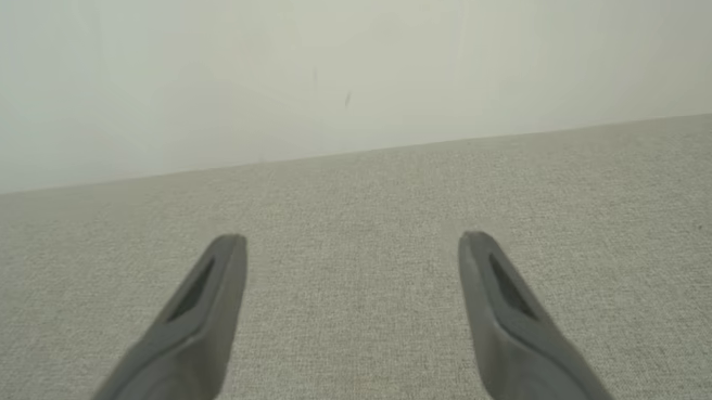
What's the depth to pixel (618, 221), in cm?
29.9 cm
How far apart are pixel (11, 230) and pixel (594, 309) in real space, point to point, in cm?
40.9 cm
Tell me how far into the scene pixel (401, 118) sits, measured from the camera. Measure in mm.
599 mm
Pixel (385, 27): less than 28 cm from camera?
no
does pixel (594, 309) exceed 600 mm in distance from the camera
no
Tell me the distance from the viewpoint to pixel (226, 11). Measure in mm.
556 mm
